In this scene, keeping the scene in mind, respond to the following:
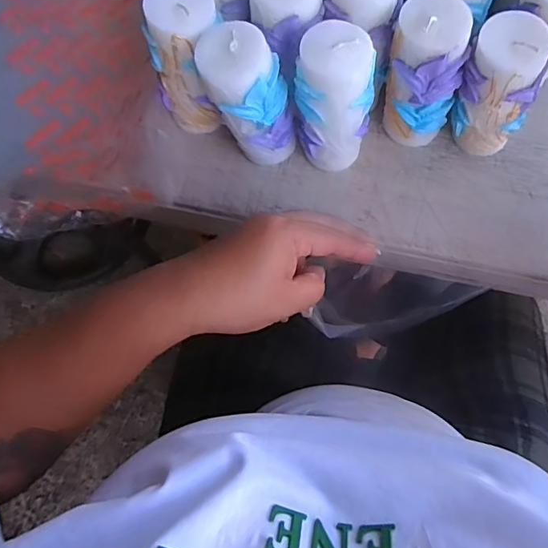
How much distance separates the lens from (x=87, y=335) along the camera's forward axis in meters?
0.29

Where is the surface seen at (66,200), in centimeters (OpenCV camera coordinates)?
(-15.9, -5.8, 40.9)

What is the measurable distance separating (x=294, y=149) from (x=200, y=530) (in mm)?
290

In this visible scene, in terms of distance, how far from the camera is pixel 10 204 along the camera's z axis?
411mm

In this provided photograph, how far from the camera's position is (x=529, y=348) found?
49.1 cm

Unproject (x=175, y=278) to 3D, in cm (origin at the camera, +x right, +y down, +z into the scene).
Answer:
(-5.2, 0.2, 28.6)

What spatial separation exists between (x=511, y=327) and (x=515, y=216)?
0.18 metres

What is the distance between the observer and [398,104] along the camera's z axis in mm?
351

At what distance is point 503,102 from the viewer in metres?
0.31

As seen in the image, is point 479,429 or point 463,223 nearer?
point 463,223

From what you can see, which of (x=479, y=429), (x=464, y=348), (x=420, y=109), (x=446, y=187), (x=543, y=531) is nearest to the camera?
(x=543, y=531)

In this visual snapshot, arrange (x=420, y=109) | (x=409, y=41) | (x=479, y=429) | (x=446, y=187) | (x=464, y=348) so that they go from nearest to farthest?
(x=409, y=41) → (x=420, y=109) → (x=446, y=187) → (x=479, y=429) → (x=464, y=348)

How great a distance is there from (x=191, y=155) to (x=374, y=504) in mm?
302

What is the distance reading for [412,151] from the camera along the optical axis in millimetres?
393

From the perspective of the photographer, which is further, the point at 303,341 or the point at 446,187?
the point at 303,341

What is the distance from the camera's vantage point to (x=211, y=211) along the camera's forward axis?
0.41 meters

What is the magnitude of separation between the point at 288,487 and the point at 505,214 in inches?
10.53

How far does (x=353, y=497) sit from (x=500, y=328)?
34.2cm

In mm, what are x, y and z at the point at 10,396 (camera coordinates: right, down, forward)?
(-141, 67, 291)

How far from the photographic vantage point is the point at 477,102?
32.6cm

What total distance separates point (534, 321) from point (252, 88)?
409 mm

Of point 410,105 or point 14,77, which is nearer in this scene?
point 410,105

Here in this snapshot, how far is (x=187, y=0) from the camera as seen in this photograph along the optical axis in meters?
0.33
